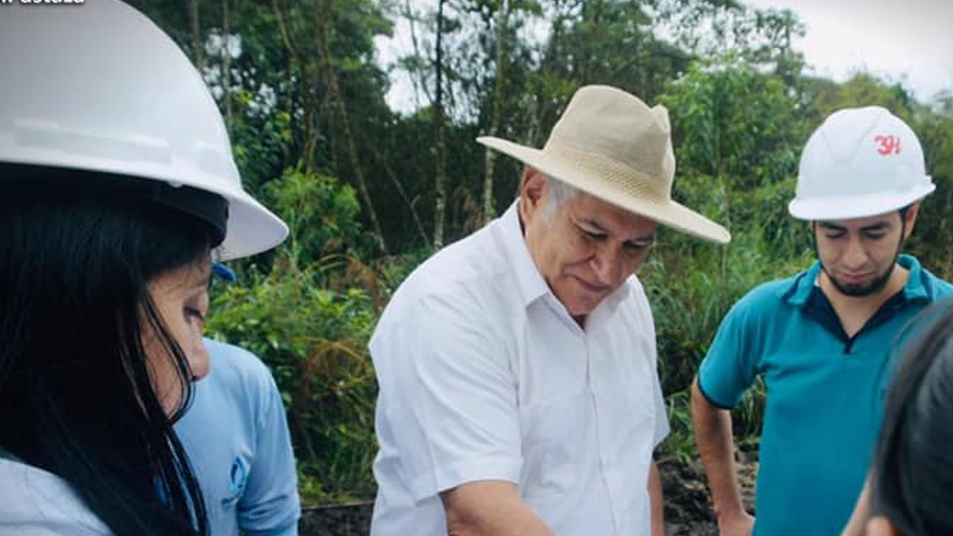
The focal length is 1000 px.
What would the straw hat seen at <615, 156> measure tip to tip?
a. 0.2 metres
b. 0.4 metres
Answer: b
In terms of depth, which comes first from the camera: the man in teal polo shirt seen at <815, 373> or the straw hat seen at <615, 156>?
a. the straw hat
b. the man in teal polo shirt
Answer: a
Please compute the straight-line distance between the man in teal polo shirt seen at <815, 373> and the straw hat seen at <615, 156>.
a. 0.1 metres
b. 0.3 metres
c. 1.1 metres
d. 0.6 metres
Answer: d
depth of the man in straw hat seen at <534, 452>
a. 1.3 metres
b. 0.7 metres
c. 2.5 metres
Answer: a
